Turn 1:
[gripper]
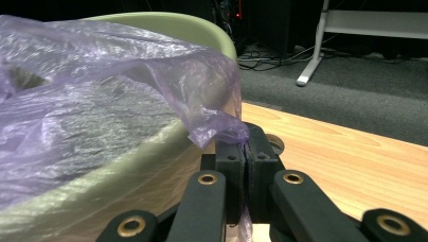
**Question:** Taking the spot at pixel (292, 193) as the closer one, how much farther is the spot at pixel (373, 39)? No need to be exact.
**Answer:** 1.6 m.

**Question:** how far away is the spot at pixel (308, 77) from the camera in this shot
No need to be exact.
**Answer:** 1.6 m.

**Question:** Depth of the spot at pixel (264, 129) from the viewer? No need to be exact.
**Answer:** 0.4 m.

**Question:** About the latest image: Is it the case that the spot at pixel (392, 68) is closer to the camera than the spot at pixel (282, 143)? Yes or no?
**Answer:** No.

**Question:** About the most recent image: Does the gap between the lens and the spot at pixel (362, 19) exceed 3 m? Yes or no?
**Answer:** No.

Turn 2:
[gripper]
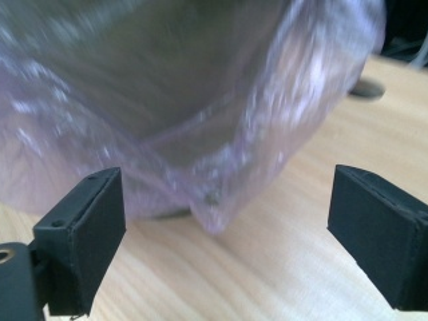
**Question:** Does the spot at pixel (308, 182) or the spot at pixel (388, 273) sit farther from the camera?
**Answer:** The spot at pixel (308, 182).

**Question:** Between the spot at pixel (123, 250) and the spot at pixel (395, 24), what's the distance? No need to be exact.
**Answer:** 1.9 m.

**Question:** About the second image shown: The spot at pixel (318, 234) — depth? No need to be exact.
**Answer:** 0.2 m.

